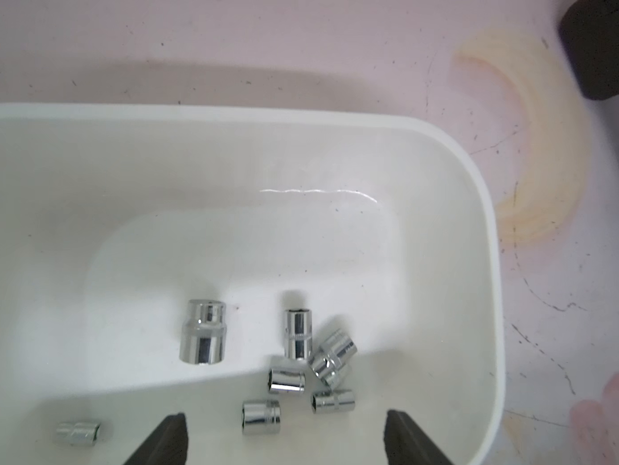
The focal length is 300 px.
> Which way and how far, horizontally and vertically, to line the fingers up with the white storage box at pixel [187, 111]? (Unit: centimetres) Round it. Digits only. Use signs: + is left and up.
[+4, +8]
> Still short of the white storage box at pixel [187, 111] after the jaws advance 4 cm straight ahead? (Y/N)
Y
